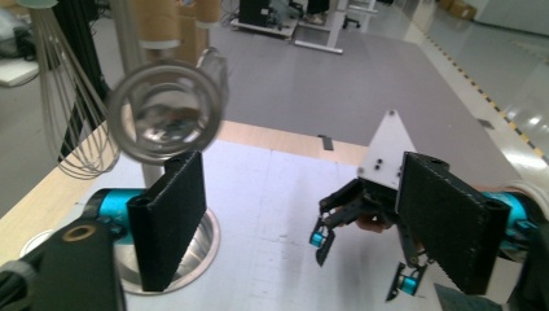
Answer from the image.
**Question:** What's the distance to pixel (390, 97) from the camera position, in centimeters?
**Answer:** Approximately 223 cm.

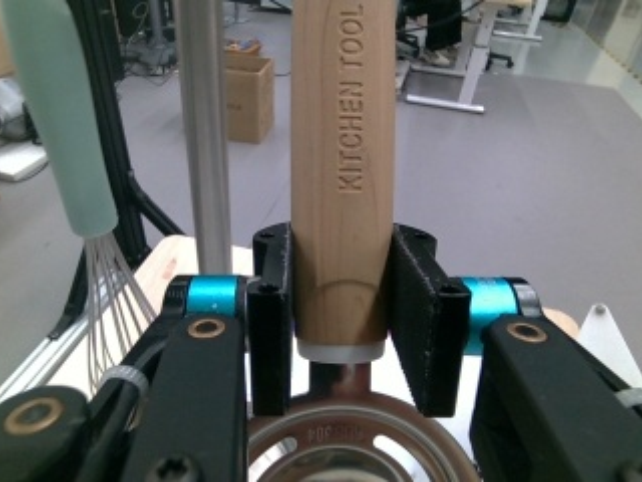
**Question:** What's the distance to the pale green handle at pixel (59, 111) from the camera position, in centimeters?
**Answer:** Approximately 16 cm.

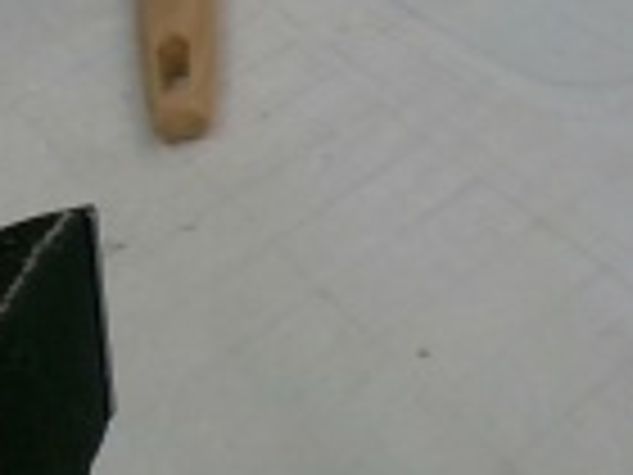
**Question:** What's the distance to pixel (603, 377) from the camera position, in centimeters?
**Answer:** Approximately 19 cm.

